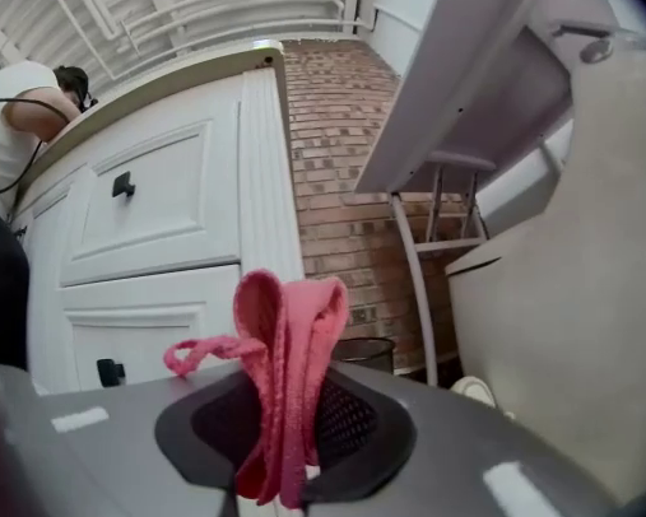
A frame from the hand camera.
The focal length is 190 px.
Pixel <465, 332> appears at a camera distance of 38 cm.
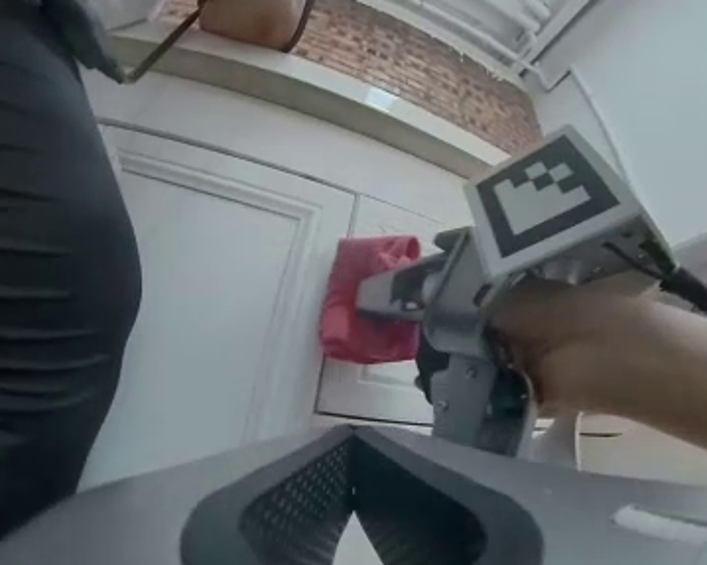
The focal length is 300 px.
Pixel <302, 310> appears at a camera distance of 26 cm.
